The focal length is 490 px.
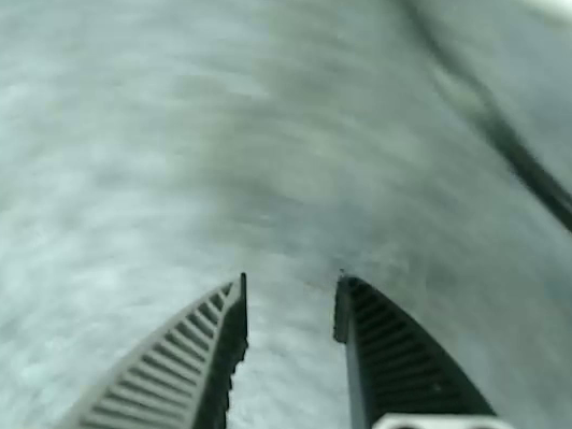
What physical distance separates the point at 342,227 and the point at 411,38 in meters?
0.045

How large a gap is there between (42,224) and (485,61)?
112 mm

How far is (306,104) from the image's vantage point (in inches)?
4.35

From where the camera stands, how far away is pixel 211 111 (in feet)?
0.374

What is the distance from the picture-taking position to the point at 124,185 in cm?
12.3

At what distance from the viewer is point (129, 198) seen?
12.4 centimetres

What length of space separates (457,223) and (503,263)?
1.4 cm

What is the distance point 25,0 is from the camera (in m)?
0.111

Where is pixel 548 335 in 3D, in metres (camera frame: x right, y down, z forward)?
(0.062, 0.029, 0.115)

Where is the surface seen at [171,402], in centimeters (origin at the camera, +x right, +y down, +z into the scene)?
(-1.9, 3.2, 8.4)

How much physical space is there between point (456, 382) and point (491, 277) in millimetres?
38

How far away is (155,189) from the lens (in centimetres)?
12.3

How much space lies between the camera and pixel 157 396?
86 mm

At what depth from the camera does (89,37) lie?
0.111m

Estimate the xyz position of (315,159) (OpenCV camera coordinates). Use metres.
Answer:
(0.007, -0.013, 0.114)

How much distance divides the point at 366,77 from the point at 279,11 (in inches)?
0.93

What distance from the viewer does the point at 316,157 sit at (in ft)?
0.375
